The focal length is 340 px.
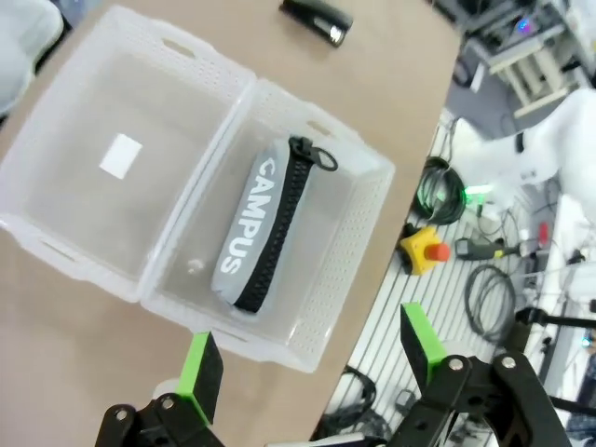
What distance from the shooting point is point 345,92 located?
46.6cm

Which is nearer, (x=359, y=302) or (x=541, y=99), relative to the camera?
(x=359, y=302)

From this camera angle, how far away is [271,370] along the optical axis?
0.432 meters

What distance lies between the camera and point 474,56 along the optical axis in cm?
179.3

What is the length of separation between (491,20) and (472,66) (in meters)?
0.396

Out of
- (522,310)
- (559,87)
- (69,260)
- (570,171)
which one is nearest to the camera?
(69,260)

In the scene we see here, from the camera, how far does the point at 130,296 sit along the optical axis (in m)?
0.308

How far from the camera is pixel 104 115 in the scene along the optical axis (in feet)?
1.224

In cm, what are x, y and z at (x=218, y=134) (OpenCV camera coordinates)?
(-8.4, -10.9, 36.8)

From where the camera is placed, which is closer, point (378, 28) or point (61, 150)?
point (61, 150)

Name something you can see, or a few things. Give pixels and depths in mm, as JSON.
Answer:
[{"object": "grey pouch", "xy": [244, 238], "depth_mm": 383}, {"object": "black stapler", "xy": [318, 17], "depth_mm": 419}]

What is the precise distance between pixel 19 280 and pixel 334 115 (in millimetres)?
472

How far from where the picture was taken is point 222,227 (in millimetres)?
429

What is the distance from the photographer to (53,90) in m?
0.297

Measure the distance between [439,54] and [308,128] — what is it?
35.7 centimetres

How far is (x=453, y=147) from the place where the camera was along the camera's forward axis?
713mm

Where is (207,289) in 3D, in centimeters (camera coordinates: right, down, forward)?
(-10.7, 7.4, 41.2)

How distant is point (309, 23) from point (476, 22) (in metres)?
2.026
